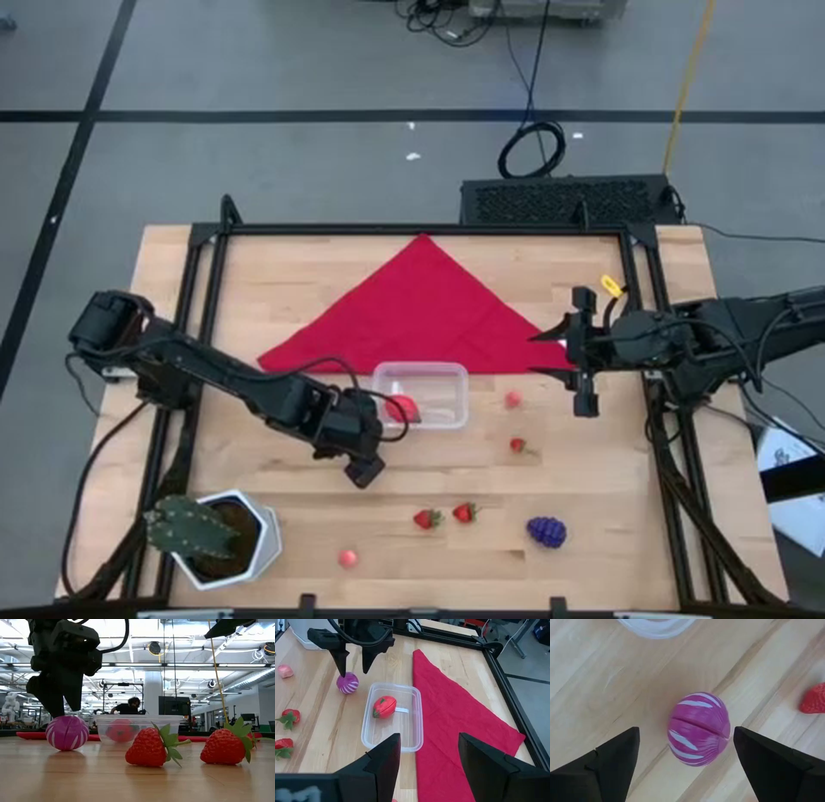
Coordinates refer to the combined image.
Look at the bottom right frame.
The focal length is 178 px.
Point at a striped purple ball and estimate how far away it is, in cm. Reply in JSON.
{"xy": [699, 728], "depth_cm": 11.2}
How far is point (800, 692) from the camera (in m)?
0.188
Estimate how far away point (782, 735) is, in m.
0.191
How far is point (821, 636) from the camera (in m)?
0.183
